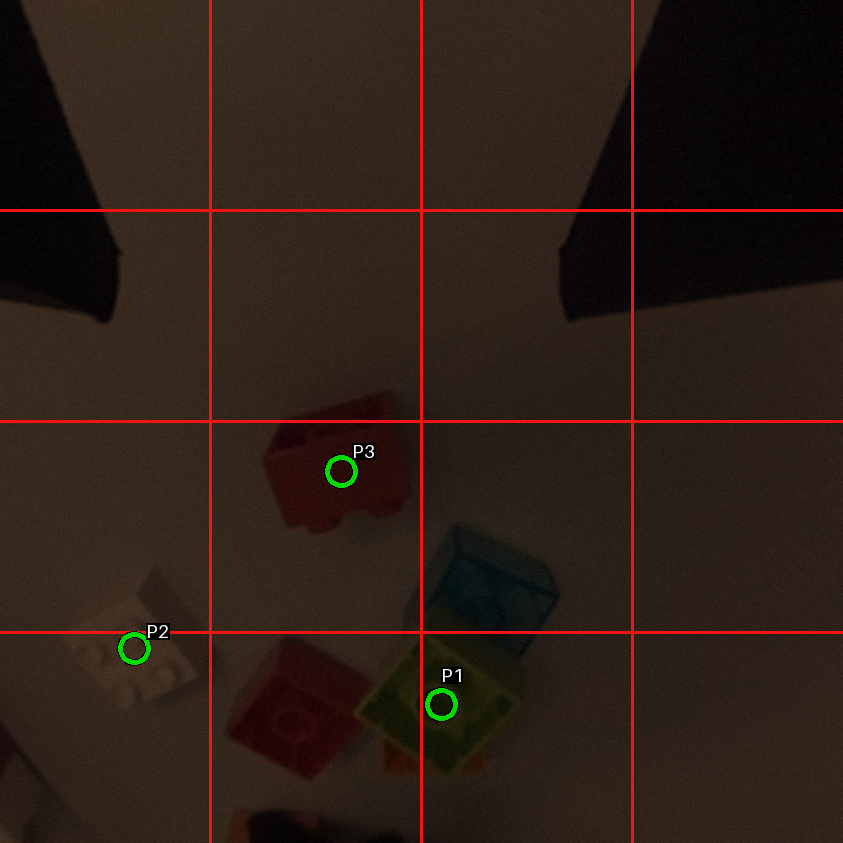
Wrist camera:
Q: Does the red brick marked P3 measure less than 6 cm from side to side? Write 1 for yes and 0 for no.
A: 1
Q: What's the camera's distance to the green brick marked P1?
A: 19 cm.
